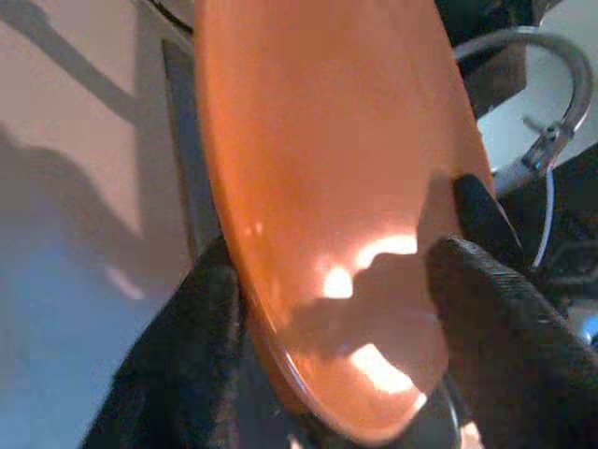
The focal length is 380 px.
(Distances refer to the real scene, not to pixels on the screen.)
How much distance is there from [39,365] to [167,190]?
5.24 inches

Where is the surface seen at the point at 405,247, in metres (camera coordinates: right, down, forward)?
(0.043, 0.007, 0.160)

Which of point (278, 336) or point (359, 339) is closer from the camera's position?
point (278, 336)

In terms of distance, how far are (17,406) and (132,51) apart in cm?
26.5

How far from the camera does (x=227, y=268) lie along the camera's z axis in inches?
3.01

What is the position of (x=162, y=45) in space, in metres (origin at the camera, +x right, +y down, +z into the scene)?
(-0.128, -0.171, 0.342)

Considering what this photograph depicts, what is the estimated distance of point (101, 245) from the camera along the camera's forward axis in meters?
0.166

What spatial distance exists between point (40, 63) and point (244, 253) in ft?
0.636

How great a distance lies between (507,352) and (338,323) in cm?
5.3

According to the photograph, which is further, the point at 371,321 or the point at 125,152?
the point at 125,152

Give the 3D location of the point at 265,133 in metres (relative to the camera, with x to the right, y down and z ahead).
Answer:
(-0.010, -0.027, 0.104)

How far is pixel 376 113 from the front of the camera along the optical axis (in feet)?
0.571

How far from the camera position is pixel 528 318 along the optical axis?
0.066 metres

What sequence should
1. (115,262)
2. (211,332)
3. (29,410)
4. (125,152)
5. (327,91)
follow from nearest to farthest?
(211,332), (29,410), (327,91), (115,262), (125,152)

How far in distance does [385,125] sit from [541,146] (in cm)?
26.1

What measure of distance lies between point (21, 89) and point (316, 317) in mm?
177

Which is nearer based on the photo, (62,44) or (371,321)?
(371,321)

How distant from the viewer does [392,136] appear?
18.4 centimetres

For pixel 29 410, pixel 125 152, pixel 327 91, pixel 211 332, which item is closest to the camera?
pixel 211 332

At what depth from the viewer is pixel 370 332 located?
124 mm

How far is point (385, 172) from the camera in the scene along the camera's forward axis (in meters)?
0.167

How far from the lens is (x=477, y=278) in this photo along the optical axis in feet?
0.258

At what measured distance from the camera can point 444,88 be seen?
0.772 feet
